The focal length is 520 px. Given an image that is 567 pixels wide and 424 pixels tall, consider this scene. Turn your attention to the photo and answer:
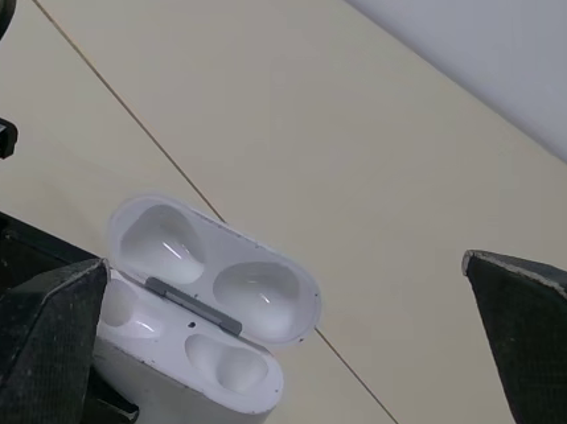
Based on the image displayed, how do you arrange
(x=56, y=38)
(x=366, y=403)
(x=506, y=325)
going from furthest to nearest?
(x=56, y=38) → (x=366, y=403) → (x=506, y=325)

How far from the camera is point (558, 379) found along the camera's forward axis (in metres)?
0.074

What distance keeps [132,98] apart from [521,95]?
0.476m

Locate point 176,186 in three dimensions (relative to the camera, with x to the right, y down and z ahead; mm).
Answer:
(-71, -16, 336)

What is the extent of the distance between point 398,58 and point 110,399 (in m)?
0.579

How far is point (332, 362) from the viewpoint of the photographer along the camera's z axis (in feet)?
0.927

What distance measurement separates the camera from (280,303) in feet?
0.414

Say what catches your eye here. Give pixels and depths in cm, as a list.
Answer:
- earbud case [198, 392]: 9.7 cm

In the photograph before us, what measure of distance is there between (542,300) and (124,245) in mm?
87

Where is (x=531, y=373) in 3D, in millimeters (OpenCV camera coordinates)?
(38, 25, 81)

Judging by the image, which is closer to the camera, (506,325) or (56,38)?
(506,325)

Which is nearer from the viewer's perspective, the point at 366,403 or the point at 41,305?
the point at 41,305

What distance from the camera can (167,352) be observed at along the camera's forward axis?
0.332 ft

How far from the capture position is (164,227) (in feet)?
0.412

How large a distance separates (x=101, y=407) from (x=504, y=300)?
0.079 metres

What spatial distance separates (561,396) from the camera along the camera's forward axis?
2.91 inches

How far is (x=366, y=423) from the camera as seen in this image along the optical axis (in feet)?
0.859

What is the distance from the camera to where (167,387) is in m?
0.098
